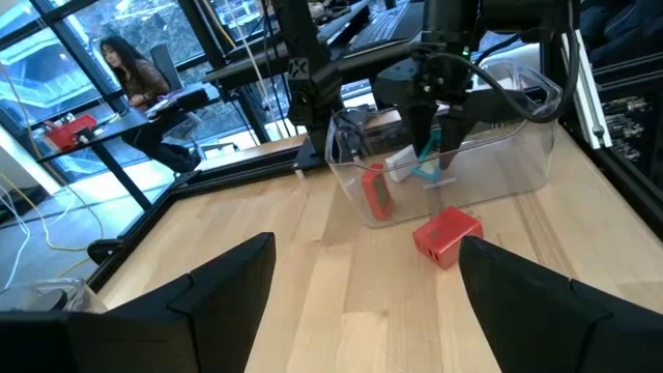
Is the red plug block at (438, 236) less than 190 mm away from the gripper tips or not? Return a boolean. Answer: False
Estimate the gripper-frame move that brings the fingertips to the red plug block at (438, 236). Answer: Right 95 mm / down 106 mm / forward 209 mm
